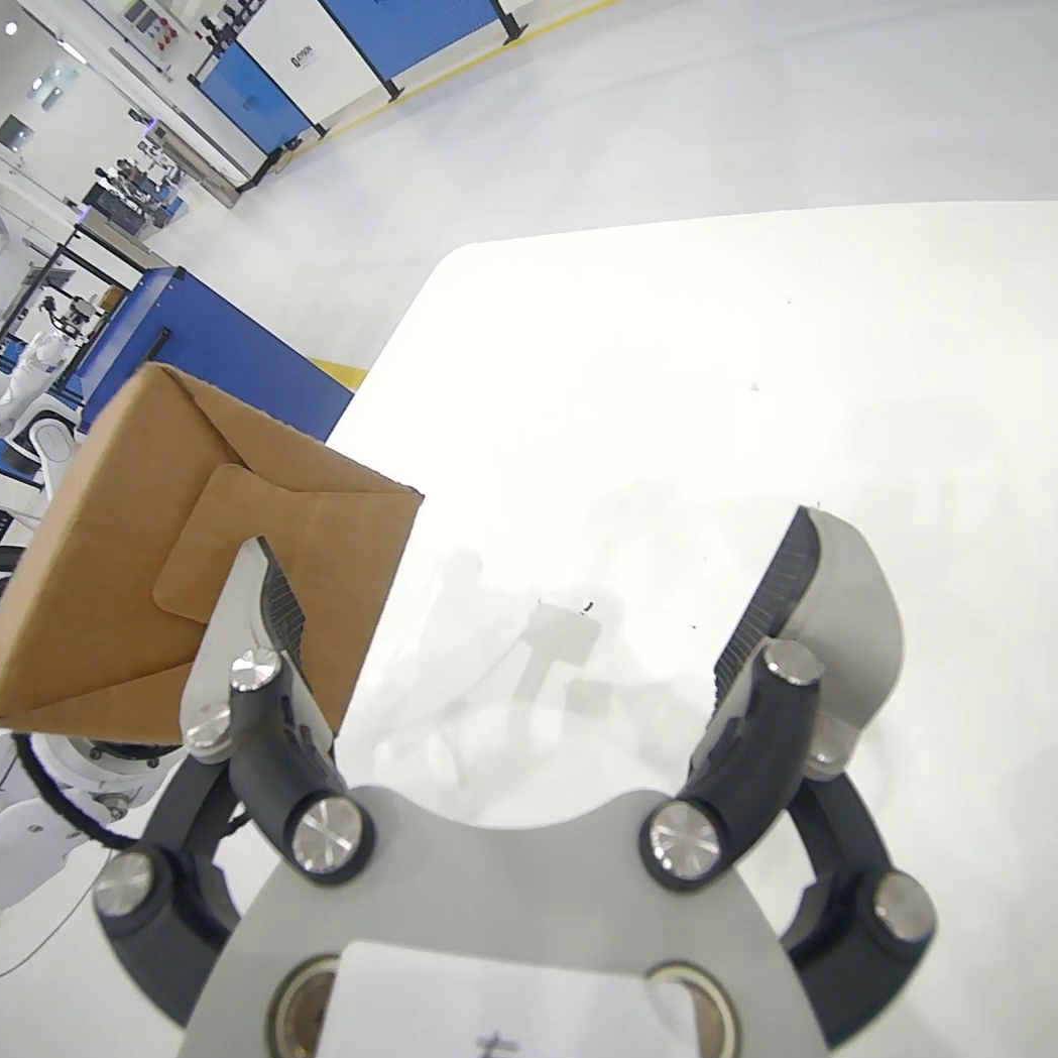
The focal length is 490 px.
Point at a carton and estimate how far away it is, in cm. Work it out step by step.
Location: (173, 564)
Endpoints: (130, 739), (291, 427)
Span in pixels = sqrt((291 - 130)^2 + (739 - 427)^2) = 351 px
True span ≈ 8.6 cm
Distance from the camera = focal length * true span / span in pixels = 490 * 8.6 / 351 = 12.0 cm
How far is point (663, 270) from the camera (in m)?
0.465
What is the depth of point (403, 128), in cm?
326.4
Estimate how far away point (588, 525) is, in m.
0.392
